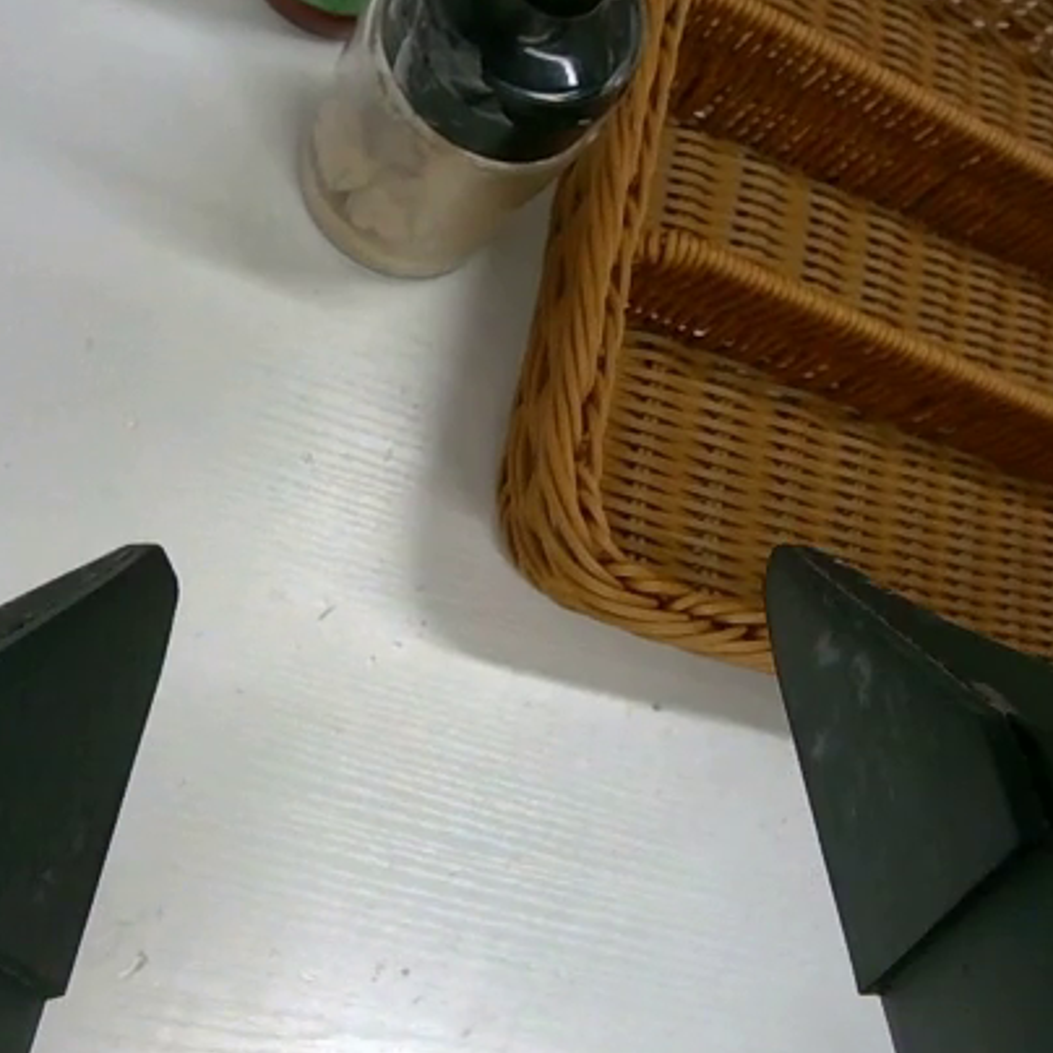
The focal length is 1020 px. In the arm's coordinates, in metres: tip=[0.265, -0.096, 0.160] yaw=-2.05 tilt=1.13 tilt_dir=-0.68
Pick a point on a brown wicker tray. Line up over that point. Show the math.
Brown wicker tray: pixel (569, 535)
Going straight down, the gripper lands at: (273, 621)
Gap right in the image ≈ 0.061 m
Gap up in the image ≈ 0.019 m
Image right, in the arm's axes = (cos(yaw), sin(yaw)) = (cos(-2.05), sin(-2.05)) = (-0.461, -0.887)
Image up, in the arm's axes = (-sin(yaw), cos(yaw)) = (0.887, -0.461)
Move = gap right × image right + gap up × image up = 0.061 × (-0.461, -0.887) + 0.019 × (0.887, -0.461) = (-0.011, -0.063) m
New position = tip + move = (0.265, -0.096) + (-0.011, -0.063) = (0.254, -0.159) m
Length of the move = √((-0.011)² + (-0.063)²) = 0.064 m
Lined up to begin with (within 0.02 m)? 0.064 ≥ 0.02, so no
